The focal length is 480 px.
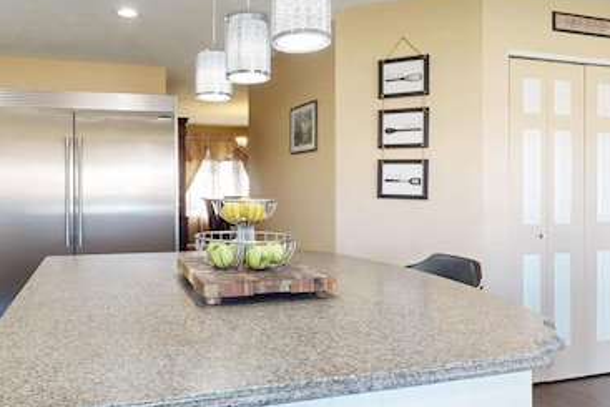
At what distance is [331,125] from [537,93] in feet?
4.05

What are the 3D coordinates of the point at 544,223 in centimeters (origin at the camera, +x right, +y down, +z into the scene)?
(143, 11, 322)

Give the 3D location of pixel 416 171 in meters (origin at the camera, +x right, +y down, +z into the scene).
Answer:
(0.66, -0.20, 3.08)

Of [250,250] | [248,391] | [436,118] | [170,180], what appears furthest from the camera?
[170,180]

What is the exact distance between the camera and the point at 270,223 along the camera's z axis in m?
4.39

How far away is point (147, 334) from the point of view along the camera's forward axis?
1.05 meters

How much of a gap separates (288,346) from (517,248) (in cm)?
247

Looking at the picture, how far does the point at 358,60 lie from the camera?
10.3ft

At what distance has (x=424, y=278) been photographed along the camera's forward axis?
1.80 metres

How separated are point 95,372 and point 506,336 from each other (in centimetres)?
87

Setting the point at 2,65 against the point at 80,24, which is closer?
the point at 80,24

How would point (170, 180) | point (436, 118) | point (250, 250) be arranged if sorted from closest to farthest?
point (250, 250)
point (436, 118)
point (170, 180)

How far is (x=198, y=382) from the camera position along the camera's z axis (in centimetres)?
82

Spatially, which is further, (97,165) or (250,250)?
(97,165)

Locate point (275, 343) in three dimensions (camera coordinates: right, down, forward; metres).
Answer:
(-0.07, 0.29, 1.04)

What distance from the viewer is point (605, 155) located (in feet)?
11.1

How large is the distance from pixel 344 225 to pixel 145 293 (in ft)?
6.14

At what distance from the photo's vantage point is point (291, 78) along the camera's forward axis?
382cm

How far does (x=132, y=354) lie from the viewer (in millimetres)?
930

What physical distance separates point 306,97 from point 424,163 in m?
1.02

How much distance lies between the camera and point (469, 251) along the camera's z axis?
3.00m

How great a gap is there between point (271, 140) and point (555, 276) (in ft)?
7.67
